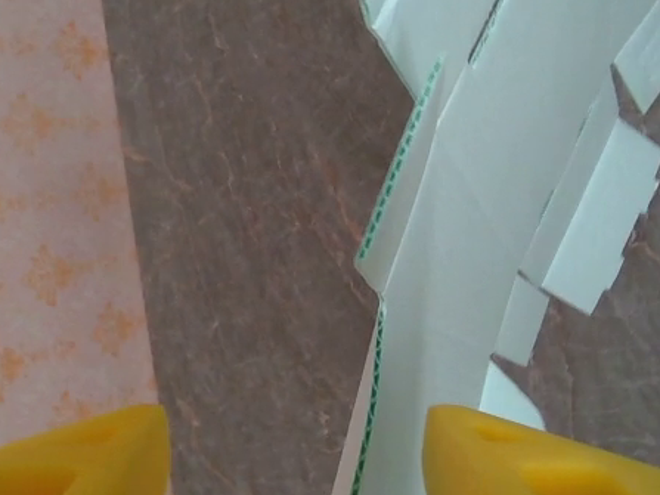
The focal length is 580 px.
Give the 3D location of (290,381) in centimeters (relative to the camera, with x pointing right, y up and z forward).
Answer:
(-3.7, -12.0, 52.7)

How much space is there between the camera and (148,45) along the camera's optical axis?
0.547 meters

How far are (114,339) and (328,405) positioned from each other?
0.244 m

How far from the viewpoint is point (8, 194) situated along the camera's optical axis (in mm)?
501

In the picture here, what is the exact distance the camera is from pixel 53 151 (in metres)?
0.536

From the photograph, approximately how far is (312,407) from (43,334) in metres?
0.260

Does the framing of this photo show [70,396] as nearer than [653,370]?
No

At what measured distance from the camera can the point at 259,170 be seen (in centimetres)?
50.2

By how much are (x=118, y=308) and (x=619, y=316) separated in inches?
18.15

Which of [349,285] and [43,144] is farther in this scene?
[43,144]

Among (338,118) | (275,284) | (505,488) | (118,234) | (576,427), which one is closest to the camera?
(505,488)

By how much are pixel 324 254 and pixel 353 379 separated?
0.347 feet

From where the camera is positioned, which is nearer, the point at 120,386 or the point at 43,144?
the point at 43,144

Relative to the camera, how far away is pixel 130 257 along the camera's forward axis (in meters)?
0.612

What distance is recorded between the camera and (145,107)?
564 mm

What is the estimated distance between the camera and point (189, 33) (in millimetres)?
517

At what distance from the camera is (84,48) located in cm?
56.1

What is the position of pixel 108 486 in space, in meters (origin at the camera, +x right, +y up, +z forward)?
(-0.025, -0.027, 0.066)

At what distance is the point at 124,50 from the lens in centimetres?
56.5

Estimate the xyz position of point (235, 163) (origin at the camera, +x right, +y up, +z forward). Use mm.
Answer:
(-85, 76, 515)

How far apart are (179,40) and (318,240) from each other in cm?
23.2

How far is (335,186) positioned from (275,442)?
252mm

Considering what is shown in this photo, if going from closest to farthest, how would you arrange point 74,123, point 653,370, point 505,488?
point 505,488 → point 653,370 → point 74,123
